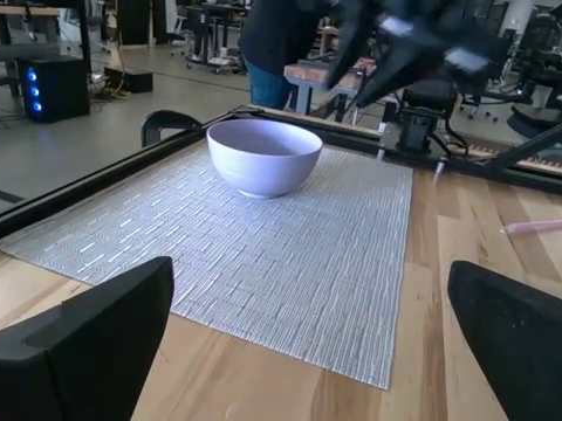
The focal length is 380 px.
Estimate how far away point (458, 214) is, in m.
0.534
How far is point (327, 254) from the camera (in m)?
0.406
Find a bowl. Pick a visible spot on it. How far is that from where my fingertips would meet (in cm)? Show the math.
Where the fingertips would meet: at (319, 280), depth ≈ 11.0 cm
Bowl: at (265, 173), depth ≈ 42.9 cm
Forward = object depth - fingertip depth = 42.9 - 11.0 = 31.9 cm
Right of the fingertips ≈ -3.2 cm
Down from the fingertips ≈ -6.5 cm
Straight-line distance = √(forward² + right² + down²) = √(31.9² + (-3.2)² + (-6.5)²) = 32.7 cm
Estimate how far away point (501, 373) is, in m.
0.086
